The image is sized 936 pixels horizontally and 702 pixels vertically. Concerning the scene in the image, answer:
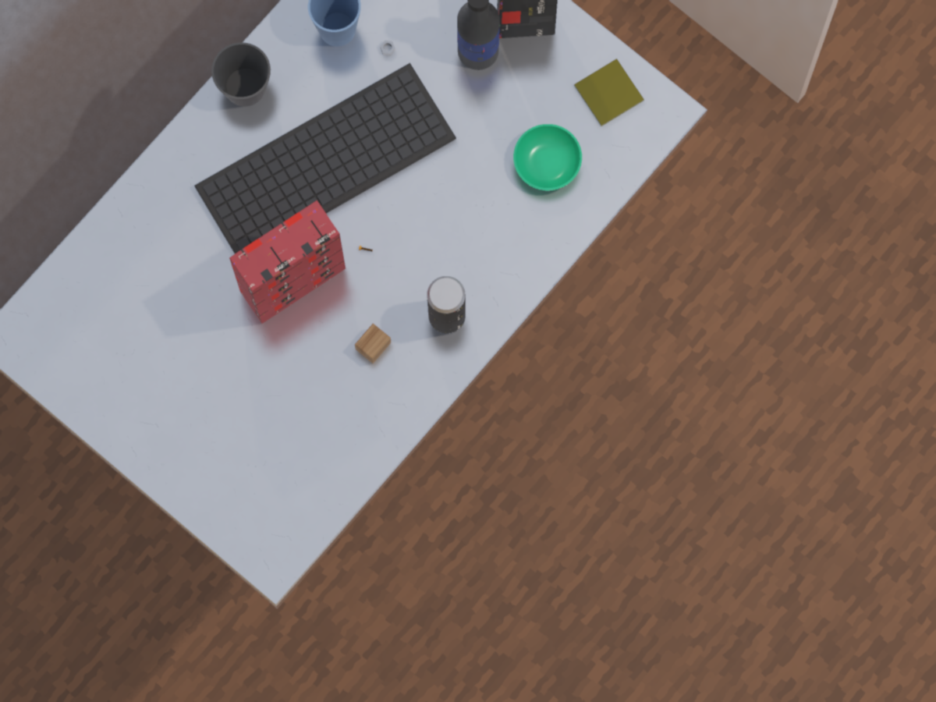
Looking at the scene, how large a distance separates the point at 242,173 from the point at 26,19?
0.39 m

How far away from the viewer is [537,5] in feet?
14.12

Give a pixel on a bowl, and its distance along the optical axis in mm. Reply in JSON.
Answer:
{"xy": [547, 157], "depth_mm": 4392}

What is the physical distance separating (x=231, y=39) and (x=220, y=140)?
2.276 feet

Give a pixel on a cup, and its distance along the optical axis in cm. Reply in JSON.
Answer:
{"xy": [335, 19], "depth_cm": 443.7}

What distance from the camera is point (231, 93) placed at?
4414 millimetres

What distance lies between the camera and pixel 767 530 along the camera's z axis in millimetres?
5005

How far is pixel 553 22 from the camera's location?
4379mm

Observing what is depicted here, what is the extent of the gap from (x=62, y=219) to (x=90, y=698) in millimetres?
776

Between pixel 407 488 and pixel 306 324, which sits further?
pixel 407 488

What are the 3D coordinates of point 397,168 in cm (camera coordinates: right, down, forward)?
(-10.1, -26.0, 437.9)

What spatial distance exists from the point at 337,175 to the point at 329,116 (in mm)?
90

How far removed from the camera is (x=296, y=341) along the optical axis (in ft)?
14.24

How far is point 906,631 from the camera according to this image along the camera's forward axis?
4.97m

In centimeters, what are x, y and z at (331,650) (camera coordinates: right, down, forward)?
(-22.1, 48.6, 496.5)

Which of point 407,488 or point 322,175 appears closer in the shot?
point 322,175

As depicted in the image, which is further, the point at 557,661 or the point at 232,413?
the point at 557,661

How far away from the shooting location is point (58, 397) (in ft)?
14.18

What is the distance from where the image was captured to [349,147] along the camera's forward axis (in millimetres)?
4386
